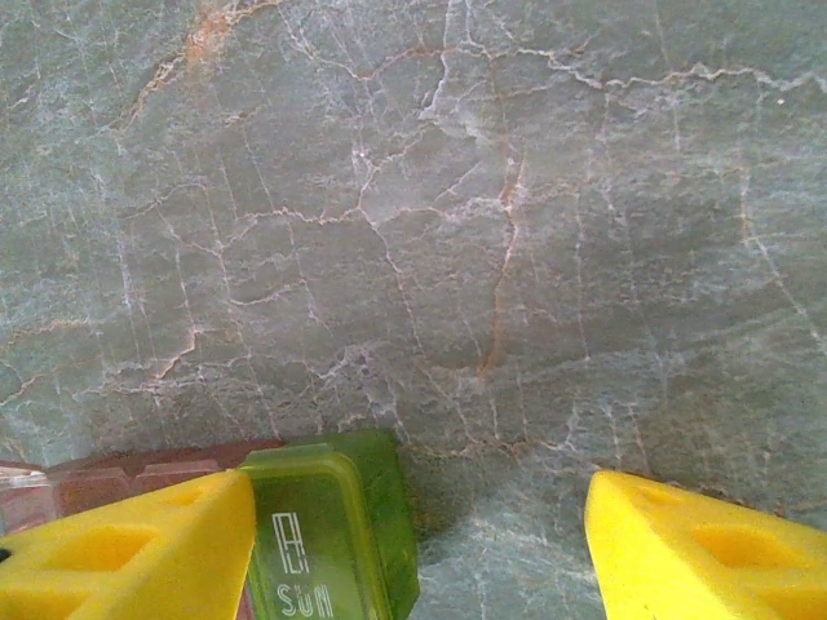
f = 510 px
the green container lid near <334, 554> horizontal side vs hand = left
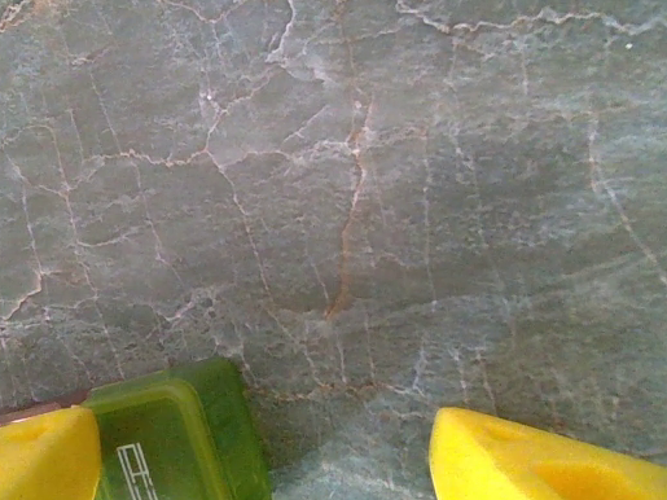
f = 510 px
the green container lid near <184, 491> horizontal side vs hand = left
